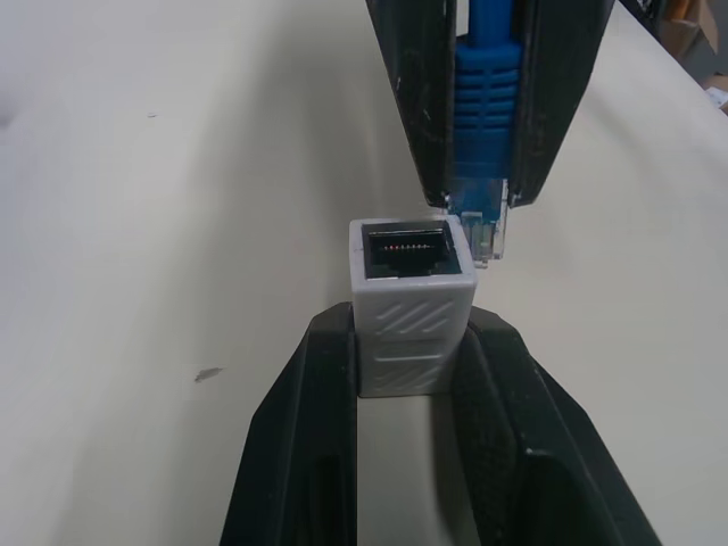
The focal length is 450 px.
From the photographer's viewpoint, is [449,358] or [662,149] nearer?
[449,358]

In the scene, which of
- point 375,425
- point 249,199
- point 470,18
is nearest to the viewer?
point 470,18

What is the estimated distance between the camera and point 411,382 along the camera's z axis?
9.0cm

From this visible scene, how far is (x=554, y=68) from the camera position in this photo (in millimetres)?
63

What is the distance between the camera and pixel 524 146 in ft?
0.233

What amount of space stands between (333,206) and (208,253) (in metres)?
0.036

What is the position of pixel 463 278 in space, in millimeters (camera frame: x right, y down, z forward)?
(16, 1, 73)

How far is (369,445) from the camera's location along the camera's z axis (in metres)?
0.084

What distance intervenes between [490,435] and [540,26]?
0.190ft

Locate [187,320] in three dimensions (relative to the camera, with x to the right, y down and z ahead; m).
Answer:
(-0.041, 0.011, 0.104)

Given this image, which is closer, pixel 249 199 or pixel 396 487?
pixel 396 487

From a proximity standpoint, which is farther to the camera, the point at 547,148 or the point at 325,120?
the point at 325,120

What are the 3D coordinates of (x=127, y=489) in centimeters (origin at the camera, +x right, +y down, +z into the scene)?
(-4.4, 4.0, 8.2)

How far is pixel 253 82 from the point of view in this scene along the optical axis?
17.0cm

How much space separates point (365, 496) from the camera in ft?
0.258

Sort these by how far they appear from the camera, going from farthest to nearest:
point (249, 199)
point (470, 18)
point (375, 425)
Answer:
1. point (249, 199)
2. point (375, 425)
3. point (470, 18)

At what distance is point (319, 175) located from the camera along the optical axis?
13.6 centimetres

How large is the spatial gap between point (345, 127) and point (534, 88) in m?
0.093

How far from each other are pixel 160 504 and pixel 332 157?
0.103 metres

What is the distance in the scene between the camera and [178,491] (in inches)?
3.21

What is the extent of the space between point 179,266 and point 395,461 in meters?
0.071

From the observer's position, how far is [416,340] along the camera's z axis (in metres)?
0.080

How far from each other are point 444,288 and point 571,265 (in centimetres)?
5.1
